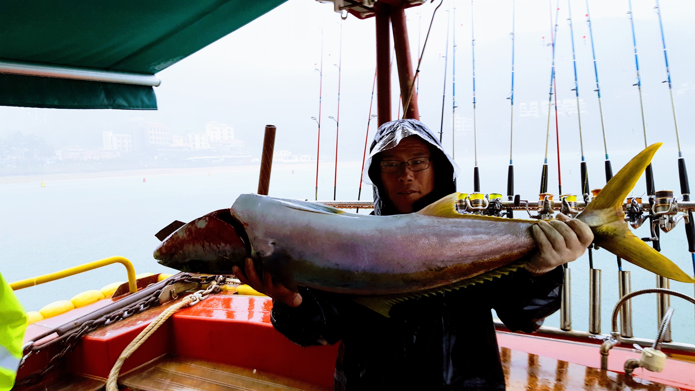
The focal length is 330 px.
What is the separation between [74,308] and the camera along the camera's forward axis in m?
3.37

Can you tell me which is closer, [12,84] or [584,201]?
[584,201]

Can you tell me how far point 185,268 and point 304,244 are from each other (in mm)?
429

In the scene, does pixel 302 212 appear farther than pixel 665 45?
No

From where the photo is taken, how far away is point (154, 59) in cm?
313

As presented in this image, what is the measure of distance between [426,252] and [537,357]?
1.86 metres

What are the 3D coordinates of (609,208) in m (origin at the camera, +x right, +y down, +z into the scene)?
(0.85, 0.04, 1.09)

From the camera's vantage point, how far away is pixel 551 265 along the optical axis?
3.59 ft

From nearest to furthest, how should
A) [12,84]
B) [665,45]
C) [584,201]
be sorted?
[584,201] → [12,84] → [665,45]

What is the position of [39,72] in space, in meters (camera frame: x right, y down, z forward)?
(-2.48, -0.99, 2.68)

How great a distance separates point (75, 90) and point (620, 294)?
4629 mm

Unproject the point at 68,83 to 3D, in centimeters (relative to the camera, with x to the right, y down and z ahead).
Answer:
(-242, -97, 290)

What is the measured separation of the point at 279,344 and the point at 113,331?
126 cm

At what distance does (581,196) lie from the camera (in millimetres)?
2299

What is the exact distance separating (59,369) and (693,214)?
15.6 feet

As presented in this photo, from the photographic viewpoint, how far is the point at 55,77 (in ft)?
9.18

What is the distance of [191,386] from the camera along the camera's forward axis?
2.27 metres

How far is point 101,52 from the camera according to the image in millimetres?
2844

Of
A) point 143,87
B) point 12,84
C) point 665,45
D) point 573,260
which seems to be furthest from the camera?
point 665,45

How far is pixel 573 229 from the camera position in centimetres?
106

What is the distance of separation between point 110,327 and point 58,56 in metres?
2.24

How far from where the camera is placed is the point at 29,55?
8.60 feet

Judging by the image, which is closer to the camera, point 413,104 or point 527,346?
point 527,346
